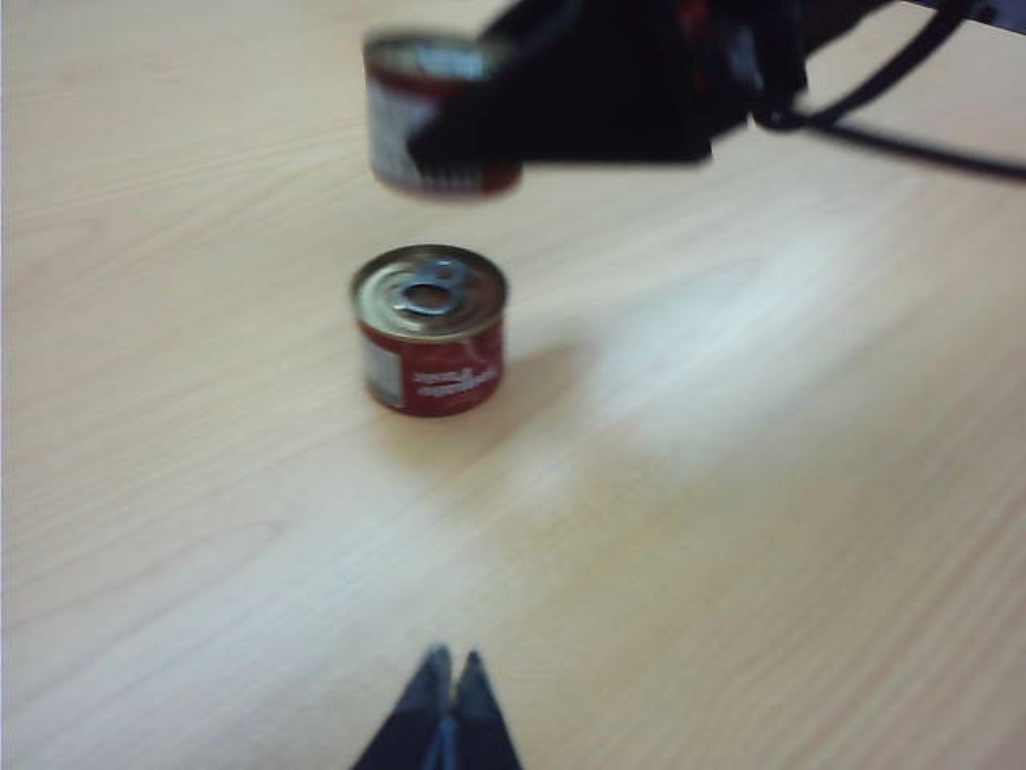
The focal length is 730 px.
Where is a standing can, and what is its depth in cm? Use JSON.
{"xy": [430, 336], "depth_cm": 23.5}
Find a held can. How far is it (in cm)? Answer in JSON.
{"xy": [391, 125], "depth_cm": 22.6}
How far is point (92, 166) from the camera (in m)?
0.381
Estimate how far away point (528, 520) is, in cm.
22.7
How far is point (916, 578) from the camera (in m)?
0.217
